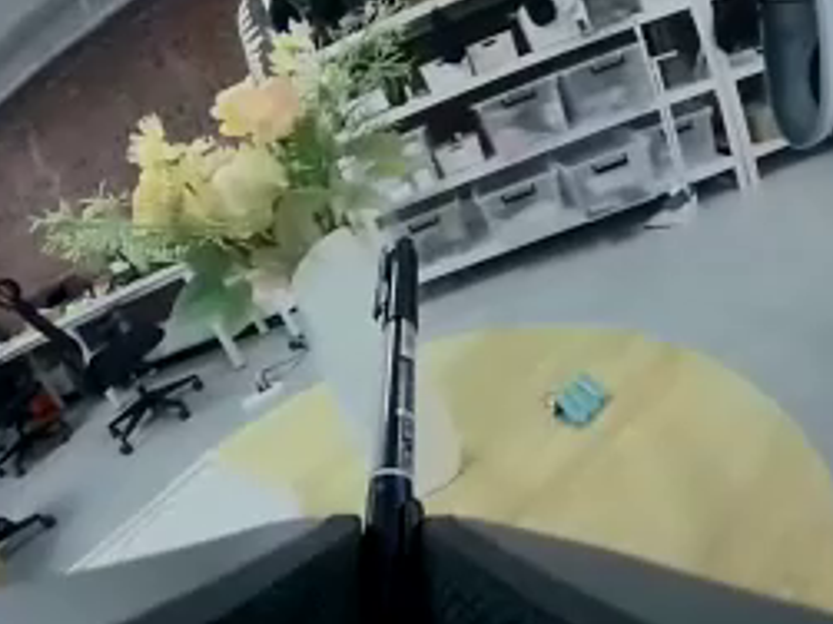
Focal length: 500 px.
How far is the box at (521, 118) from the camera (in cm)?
240.6
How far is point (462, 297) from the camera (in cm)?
256.8
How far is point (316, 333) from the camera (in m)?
0.31
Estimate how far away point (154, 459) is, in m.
2.27
